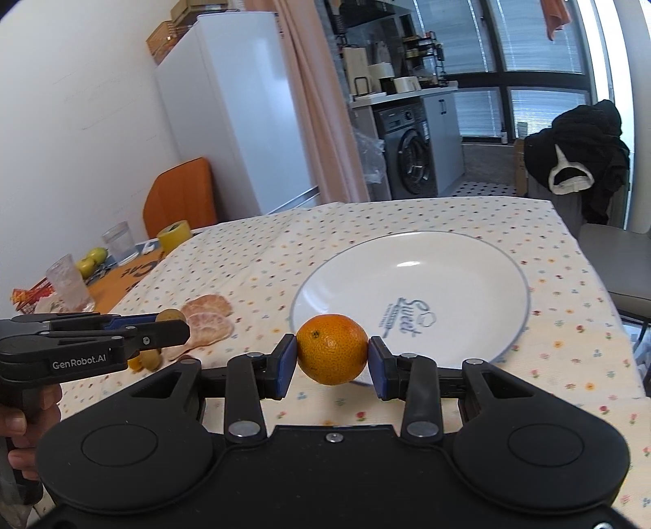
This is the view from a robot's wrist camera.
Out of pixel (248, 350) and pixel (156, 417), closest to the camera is pixel (156, 417).
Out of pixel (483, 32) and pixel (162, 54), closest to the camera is pixel (162, 54).
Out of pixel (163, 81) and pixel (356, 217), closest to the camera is pixel (356, 217).
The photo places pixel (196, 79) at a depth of 0.908 metres.
